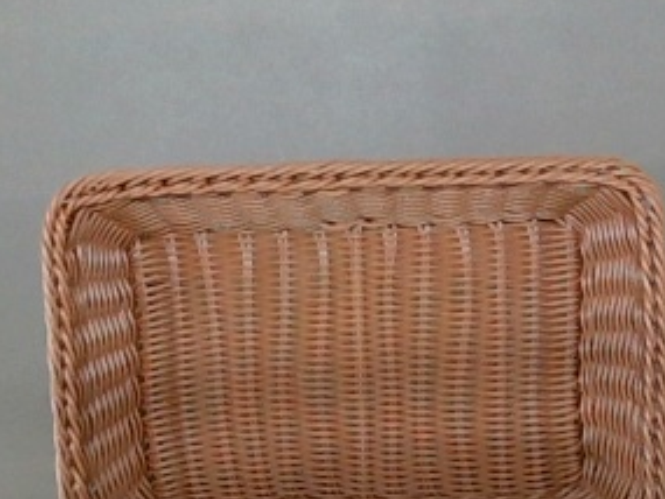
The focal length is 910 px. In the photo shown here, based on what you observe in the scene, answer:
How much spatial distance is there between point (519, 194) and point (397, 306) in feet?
0.33

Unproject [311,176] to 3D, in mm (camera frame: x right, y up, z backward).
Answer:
(-11, 40, -492)

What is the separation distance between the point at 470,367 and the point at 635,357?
10.1 cm

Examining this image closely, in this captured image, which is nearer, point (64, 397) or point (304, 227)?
point (64, 397)

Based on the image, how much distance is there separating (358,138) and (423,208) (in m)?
0.06

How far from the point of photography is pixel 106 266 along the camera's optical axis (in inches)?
21.05

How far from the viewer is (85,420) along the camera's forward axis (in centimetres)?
51.1

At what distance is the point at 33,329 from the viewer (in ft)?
1.86

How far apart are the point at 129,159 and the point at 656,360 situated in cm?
33.0

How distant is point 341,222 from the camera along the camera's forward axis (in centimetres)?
54.7

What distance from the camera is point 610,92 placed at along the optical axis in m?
0.55

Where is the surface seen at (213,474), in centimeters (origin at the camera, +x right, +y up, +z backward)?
(-7.4, -14.1, -56.5)

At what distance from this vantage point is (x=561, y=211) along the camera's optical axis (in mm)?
538

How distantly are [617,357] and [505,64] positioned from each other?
0.613ft

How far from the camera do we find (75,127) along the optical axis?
55.5 centimetres

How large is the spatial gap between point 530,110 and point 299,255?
0.17 metres

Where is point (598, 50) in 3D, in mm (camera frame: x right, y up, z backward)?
(161, 121, -543)

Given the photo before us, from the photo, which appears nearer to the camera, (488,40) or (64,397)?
(64,397)

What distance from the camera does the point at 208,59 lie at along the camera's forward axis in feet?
1.80

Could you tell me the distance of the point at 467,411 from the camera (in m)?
0.56
